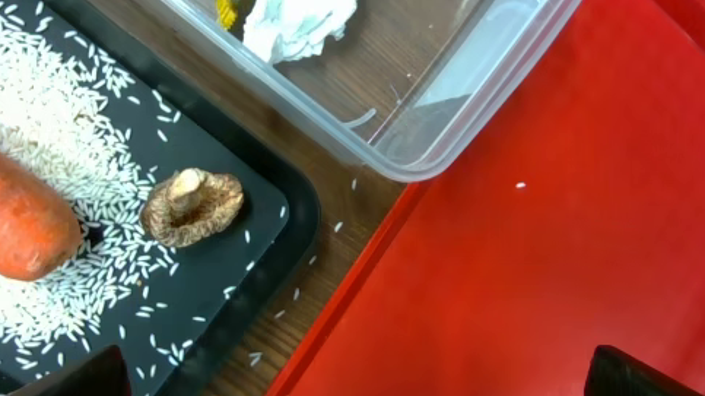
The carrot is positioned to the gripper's left.
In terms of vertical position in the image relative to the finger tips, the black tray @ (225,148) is further up.
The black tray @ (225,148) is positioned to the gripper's left.
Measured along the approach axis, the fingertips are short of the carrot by 95 millimeters.
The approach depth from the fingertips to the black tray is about 160 millimeters.
